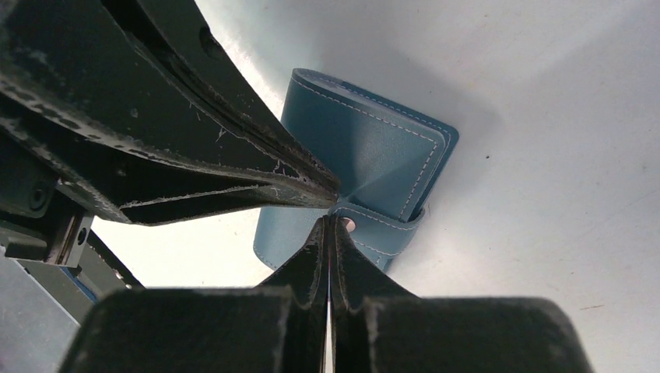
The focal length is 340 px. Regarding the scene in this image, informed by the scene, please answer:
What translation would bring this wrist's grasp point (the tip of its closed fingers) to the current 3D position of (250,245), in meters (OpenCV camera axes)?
(-0.053, 0.022, 0.072)

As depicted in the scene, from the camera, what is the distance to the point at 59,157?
7.0cm

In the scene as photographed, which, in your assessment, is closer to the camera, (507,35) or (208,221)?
(507,35)

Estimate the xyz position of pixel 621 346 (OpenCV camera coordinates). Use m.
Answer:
(0.142, 0.079, 0.164)

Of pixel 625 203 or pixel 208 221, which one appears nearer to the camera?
pixel 625 203

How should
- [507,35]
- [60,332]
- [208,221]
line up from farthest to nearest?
[60,332], [208,221], [507,35]

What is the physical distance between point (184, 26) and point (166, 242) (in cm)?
21.1

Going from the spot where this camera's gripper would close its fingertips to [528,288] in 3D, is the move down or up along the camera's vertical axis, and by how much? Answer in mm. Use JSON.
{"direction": "down", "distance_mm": 35}

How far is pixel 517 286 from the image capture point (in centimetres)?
16.9

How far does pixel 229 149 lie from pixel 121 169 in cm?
3.7

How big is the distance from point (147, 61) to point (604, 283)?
198mm

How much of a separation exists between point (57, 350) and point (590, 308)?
0.535 meters

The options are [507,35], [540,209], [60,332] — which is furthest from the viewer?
[60,332]

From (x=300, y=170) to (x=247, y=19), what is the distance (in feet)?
0.289

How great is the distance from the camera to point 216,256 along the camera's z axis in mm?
238

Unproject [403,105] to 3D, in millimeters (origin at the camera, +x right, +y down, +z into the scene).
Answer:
(32, -37, 151)

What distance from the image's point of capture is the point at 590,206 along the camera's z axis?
0.142 metres

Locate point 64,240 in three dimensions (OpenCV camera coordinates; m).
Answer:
(-0.084, 0.017, 0.105)

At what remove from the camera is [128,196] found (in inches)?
4.11

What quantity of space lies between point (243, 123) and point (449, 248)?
12.4cm

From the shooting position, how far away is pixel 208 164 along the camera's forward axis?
86 millimetres

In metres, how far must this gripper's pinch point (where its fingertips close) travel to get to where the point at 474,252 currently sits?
0.078

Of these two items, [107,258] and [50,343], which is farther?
[50,343]

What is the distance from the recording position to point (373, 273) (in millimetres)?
85

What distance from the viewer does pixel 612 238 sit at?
0.144 meters

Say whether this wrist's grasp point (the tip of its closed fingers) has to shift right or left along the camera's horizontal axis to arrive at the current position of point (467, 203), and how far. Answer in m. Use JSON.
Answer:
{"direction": "right", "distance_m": 0.066}

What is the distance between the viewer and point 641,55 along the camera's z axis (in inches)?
4.57
